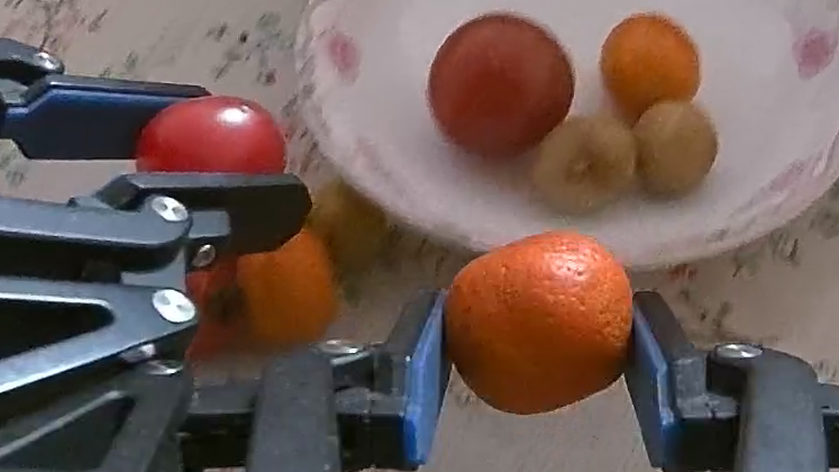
(1) Perspective aside, which is smaller, the large red fruit seen at x=502, y=78 or the brownish fruit seen at x=677, y=138? Return JSON.
Solution: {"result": "brownish fruit"}
(2) To get the large red fruit seen at x=502, y=78 over to the brownish fruit seen at x=677, y=138, would it have to go right or left in the image? Return JSON.
Solution: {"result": "right"}
(3) Moving the orange fruit seen at x=539, y=310 toward the large red fruit seen at x=502, y=78: up or down, as seen in the picture? Return JSON.
Solution: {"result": "up"}
(4) In the image, going from the orange fruit seen at x=539, y=310 to the brownish fruit seen at x=677, y=138, is the direction up or down? Return JSON.
Solution: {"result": "up"}
(5) The orange fruit seen at x=539, y=310 is where the large red fruit seen at x=502, y=78 needs to go. Does it have to move closer to the camera or farther from the camera? Return JSON.
Solution: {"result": "closer"}
(6) From where the camera sits, is the brownish fruit seen at x=677, y=138 farther or closer than the orange fruit seen at x=539, y=310? Return JSON.
Solution: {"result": "farther"}
